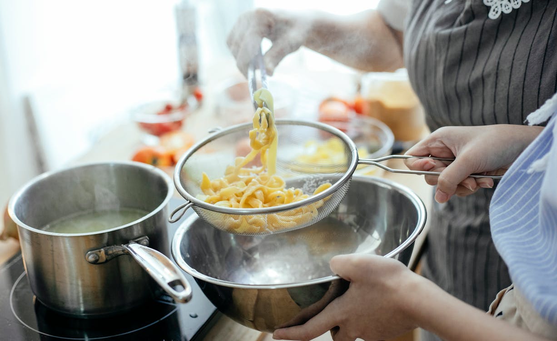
[request] What's the end-to-end length of the stainless steel mixing bowl at (298,256)? Answer in m. Number only.
[reply] 0.276
[request] Which sits in front relative to the camera, the stainless steel mixing bowl at (298,256) or the glass bowl at (366,139)?
[reply] stainless steel mixing bowl
